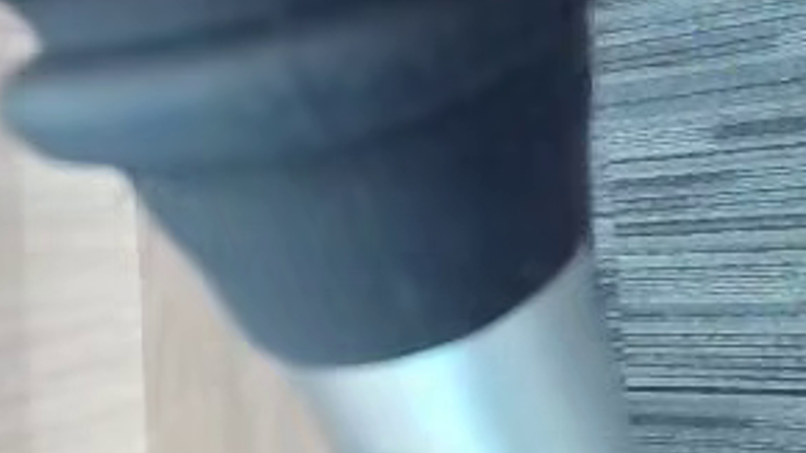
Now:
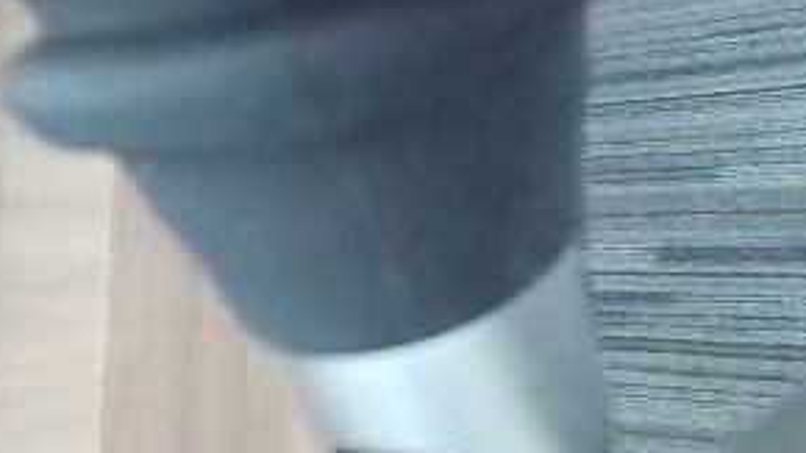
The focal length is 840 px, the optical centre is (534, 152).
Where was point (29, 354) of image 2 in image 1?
[66, 290]
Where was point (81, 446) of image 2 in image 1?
[127, 382]
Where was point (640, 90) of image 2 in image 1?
out of view
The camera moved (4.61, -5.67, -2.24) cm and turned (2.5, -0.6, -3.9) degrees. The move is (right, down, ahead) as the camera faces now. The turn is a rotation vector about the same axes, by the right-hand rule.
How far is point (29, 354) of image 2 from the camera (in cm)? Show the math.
In image 1: (66, 290)
Lens distortion: small
With the camera's turn undone = (66, 290) rotated by (-2.5, 0.6, 3.9) degrees = (65, 295)
Disparity in y = 295 - 354 = -59 px
Pixels from centre = 295 - 152 = 143 px
Depth = (focal length × move down - pixels from centre × move ahead) / disparity = (840 × (-5.67) - 143 × (-2.24)) / (-59) = (-4762.8 - (-320.32)) / (-59) = -4442.48 / (-59) = 75.3 cm
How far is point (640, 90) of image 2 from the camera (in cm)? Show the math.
In image 1: out of view, so can't triangulate
Depth by eye ≈ 67.1 cm
